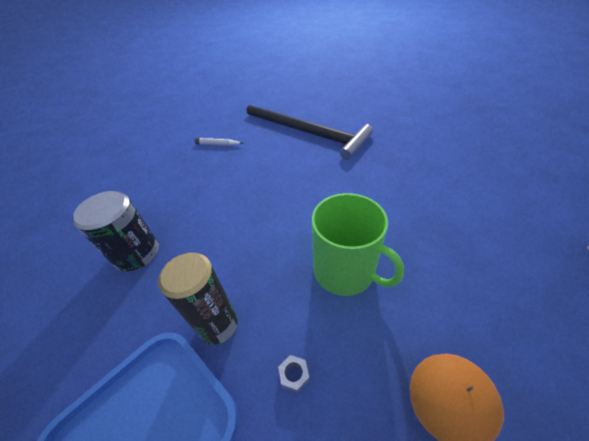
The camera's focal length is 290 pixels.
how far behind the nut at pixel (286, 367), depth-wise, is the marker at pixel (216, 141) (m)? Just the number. 0.336
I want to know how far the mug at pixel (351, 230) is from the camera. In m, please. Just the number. 0.427
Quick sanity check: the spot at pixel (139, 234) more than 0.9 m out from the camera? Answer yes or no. No
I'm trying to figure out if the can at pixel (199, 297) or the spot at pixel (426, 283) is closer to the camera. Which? can at pixel (199, 297)
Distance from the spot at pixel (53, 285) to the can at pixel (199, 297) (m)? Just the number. 0.326
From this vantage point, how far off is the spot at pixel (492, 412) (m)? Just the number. 0.246
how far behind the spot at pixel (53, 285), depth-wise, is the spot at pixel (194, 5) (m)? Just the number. 1.302
